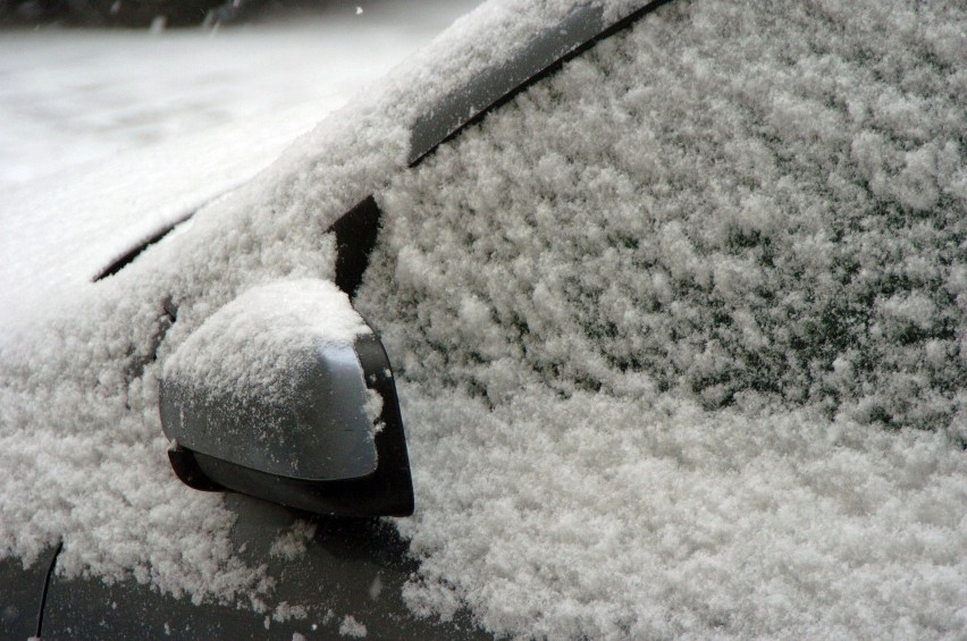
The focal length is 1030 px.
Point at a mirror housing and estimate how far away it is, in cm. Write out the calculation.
Position in the image: (292, 422)
Edge pixels: (174, 359), (408, 467)
Size in the image = √((408 − 174)² + (467 − 359)²) = 258 px
Real size ≈ 18.5 cm
Distance = focal length × real size / size in the image = 1030 × 18.5 / 258 = 73.9 cm
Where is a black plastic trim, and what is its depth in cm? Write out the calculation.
Position in the image: (325, 492)
Edge pixels: (186, 483), (404, 443)
Size in the image = √((404 − 186)² + (483 − 443)²) = 222 px
Real size ≈ 16.1 cm
Distance = focal length × real size / size in the image = 1030 × 16.1 / 222 = 74.7 cm
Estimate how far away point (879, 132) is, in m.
0.765
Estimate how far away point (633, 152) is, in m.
0.803
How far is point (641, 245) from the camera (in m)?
0.796
